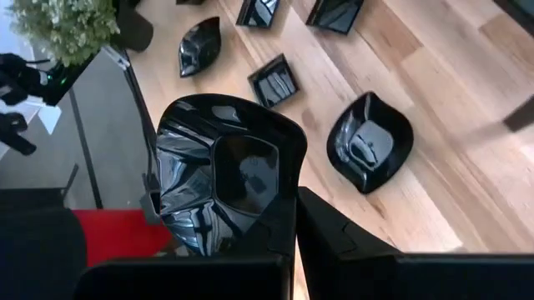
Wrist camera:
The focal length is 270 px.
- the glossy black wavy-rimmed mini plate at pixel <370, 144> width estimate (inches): 3.2
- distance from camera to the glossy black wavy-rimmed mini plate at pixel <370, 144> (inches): 11.4
